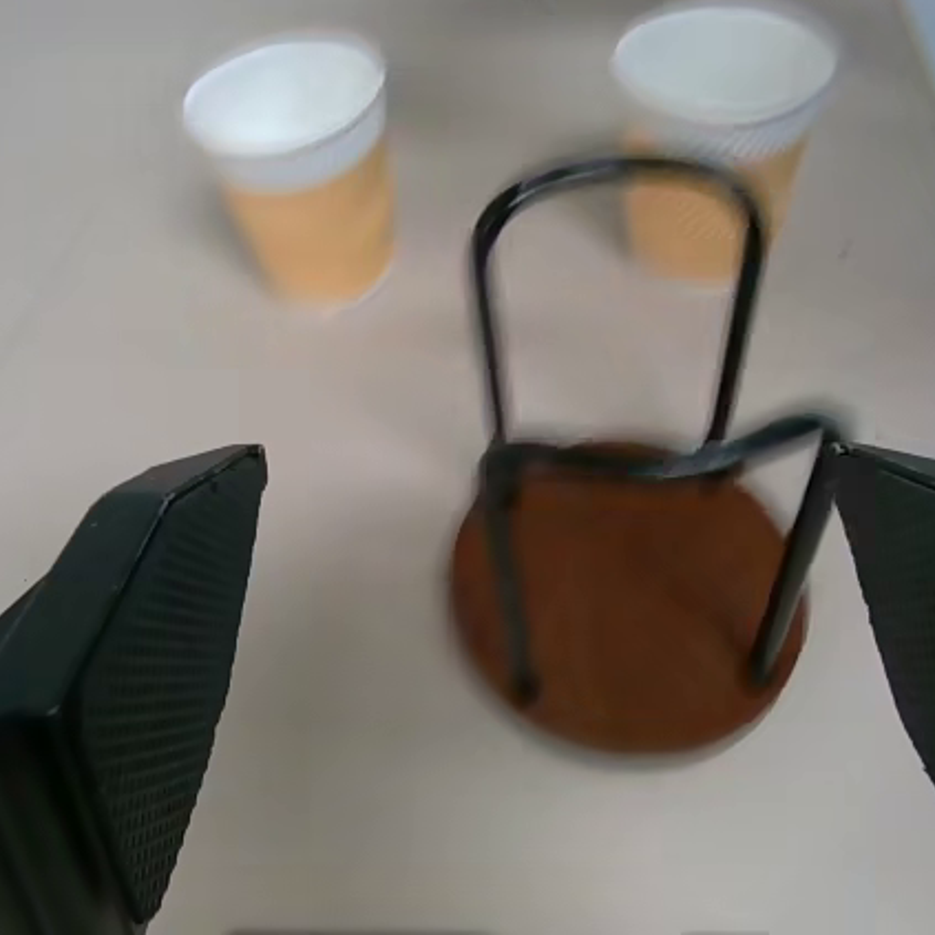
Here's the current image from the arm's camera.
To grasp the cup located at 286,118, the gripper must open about 6.2 cm.
